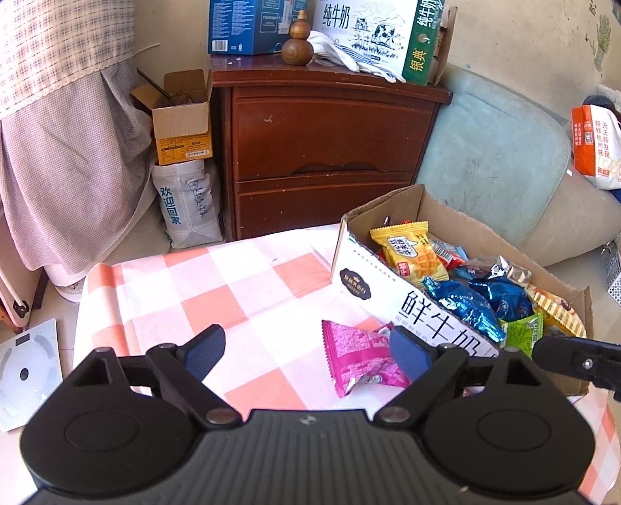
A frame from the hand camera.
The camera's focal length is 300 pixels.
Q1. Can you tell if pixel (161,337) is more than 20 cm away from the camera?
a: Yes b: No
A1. a

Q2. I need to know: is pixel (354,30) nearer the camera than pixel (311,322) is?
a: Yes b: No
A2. b

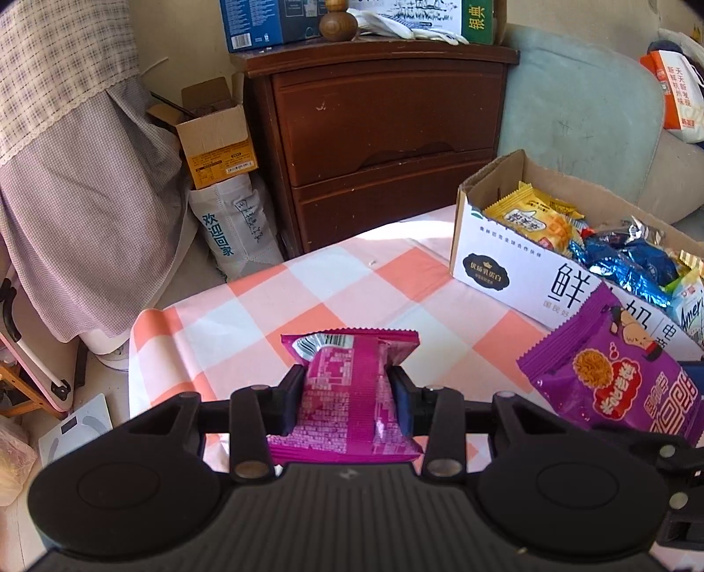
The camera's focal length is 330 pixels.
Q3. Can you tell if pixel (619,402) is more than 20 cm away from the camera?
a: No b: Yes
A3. a

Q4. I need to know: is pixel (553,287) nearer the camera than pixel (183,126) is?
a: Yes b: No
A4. a

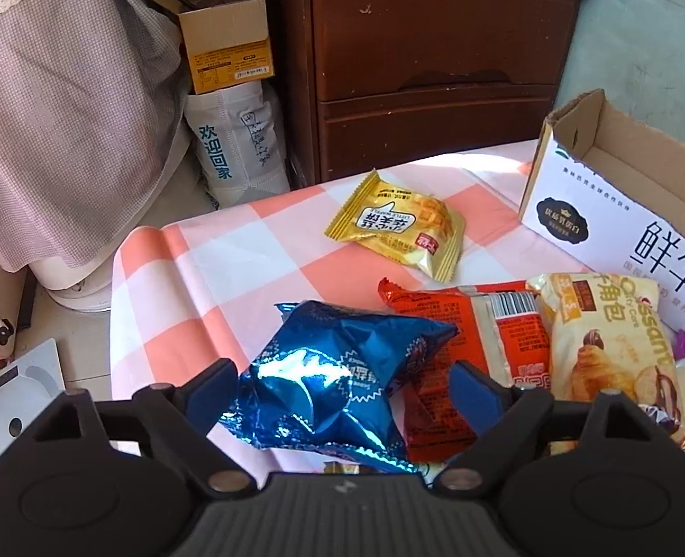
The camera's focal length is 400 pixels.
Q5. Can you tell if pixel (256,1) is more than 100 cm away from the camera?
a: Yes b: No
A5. b

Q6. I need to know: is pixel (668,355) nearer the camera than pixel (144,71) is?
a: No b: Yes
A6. b

